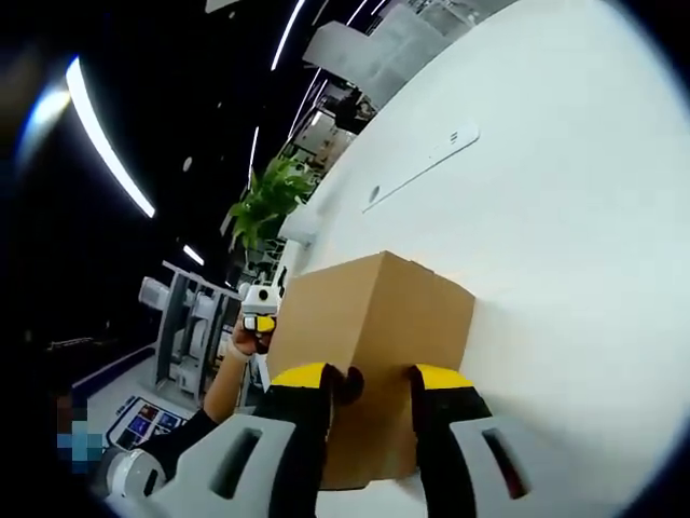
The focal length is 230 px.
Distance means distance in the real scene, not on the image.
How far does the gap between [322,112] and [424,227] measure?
20.701 ft

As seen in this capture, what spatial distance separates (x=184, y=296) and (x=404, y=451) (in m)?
3.413

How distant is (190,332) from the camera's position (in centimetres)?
291.4

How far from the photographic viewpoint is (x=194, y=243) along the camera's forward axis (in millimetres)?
3610

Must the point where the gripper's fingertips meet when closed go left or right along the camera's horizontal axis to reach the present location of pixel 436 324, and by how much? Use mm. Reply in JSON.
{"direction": "right", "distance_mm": 34}

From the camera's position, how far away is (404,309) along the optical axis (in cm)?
11.9

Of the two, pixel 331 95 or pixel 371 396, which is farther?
pixel 331 95

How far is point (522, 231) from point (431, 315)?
0.099m

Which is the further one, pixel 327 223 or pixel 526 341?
pixel 327 223

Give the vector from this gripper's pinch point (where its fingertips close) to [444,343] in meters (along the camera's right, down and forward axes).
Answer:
(0.042, -0.005, 0.004)

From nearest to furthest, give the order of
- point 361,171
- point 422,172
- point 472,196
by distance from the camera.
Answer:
point 472,196 < point 422,172 < point 361,171

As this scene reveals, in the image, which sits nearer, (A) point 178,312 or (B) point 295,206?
(B) point 295,206

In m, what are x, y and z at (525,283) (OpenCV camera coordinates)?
(0.113, 0.013, 0.126)

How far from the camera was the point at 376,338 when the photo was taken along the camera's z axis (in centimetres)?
10.9

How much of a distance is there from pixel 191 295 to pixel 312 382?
3648mm

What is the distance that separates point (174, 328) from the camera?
2.225 metres

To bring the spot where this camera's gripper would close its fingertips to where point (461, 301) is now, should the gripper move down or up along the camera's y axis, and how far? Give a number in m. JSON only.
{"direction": "up", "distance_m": 0.030}

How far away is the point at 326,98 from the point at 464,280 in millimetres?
6234

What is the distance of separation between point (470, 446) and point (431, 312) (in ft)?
0.284

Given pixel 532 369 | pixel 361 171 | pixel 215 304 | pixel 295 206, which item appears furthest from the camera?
pixel 215 304

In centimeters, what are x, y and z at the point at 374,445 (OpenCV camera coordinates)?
(0.8, 10.2, 9.9)

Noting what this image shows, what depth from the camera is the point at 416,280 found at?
0.410 feet

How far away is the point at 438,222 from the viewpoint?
0.778 ft

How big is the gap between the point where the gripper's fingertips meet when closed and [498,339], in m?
0.083

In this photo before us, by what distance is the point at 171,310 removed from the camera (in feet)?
6.746

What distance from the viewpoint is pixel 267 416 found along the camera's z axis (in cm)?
6.5

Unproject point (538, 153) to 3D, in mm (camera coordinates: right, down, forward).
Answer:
(156, -97, 136)
